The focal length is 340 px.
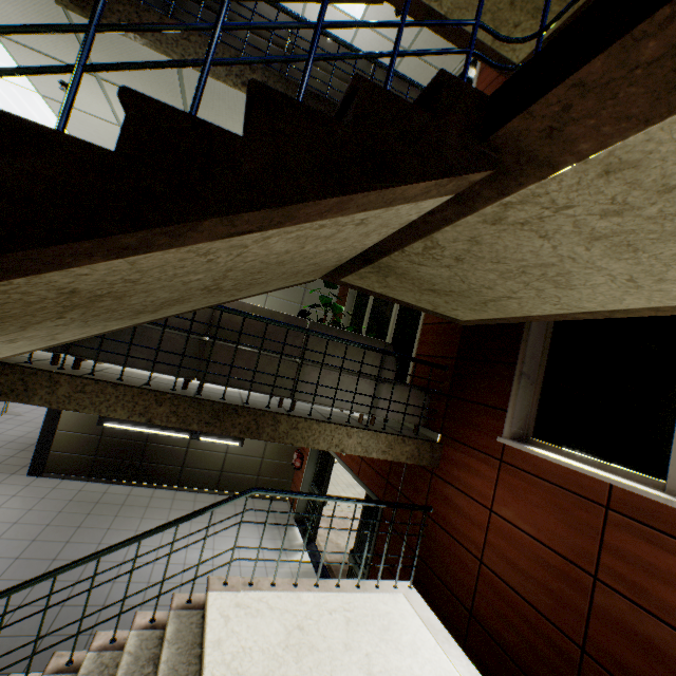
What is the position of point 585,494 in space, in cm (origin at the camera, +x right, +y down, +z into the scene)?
(193, 122, 263)

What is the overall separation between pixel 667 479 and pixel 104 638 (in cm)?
480

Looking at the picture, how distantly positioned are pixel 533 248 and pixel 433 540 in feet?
11.7

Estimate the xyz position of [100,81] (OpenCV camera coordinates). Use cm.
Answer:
(-287, -310, 409)

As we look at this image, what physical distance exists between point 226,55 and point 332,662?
5695 mm

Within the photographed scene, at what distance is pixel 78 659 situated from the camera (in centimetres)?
303

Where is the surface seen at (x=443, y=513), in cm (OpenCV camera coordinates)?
(124, 207, 397)

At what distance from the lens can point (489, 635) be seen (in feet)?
10.1

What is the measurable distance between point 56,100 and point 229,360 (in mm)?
4578

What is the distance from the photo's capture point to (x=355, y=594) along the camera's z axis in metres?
3.73

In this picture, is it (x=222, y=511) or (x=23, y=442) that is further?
(x=23, y=442)

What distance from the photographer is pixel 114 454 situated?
8375 mm

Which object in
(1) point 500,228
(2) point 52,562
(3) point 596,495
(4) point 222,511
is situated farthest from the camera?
(4) point 222,511

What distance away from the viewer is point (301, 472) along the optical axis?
922cm

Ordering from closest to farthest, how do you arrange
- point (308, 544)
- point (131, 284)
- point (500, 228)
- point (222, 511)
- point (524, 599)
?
1. point (131, 284)
2. point (500, 228)
3. point (524, 599)
4. point (308, 544)
5. point (222, 511)

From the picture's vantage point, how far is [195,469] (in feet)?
29.5

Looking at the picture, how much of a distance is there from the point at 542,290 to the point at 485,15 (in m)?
3.75

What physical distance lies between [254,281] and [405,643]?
3607 mm

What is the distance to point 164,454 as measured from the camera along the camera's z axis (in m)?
8.73

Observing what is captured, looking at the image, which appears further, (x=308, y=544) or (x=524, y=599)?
(x=308, y=544)

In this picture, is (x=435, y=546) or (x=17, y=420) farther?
(x=17, y=420)

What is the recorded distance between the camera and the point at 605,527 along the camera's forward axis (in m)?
2.45

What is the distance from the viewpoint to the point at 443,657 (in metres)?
3.14
